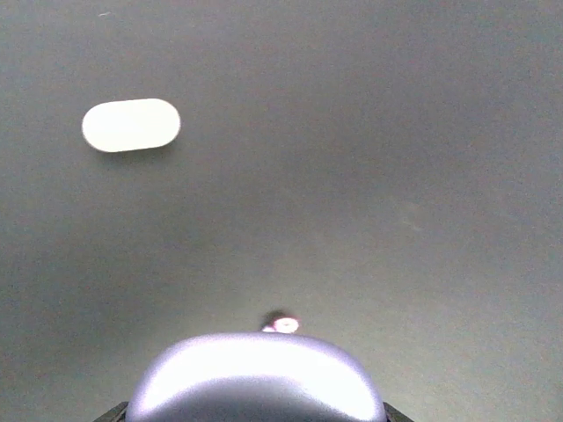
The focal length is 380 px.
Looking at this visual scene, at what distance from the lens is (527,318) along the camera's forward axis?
31.6 cm

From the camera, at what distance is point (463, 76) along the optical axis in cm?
41.4

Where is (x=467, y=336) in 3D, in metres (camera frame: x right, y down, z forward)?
(0.141, 0.095, 0.298)

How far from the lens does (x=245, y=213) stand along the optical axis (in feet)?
0.971

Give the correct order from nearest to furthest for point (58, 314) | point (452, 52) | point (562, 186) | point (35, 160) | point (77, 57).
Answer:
point (58, 314) → point (35, 160) → point (77, 57) → point (562, 186) → point (452, 52)

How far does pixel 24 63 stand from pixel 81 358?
24.4 cm

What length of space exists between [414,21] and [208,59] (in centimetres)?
24.2

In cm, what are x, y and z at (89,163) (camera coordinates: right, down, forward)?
(-14.7, -3.7, 28.2)

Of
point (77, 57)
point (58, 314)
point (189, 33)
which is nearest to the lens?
point (58, 314)

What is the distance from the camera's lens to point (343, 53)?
15.32 inches

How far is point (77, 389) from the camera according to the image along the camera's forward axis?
224 millimetres

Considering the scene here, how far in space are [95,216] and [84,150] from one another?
5.7 centimetres

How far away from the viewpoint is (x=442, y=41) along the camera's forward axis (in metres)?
0.430

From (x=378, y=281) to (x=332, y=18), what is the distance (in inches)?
11.00

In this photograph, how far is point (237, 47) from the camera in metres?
0.361

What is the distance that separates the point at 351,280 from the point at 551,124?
0.294m

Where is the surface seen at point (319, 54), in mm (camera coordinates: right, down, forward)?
(37, -155, 381)

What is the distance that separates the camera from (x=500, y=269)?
32.9 cm

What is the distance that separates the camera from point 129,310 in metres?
0.249

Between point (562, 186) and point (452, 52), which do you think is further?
point (452, 52)

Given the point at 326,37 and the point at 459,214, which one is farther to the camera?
the point at 326,37

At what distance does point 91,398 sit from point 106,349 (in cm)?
2.9
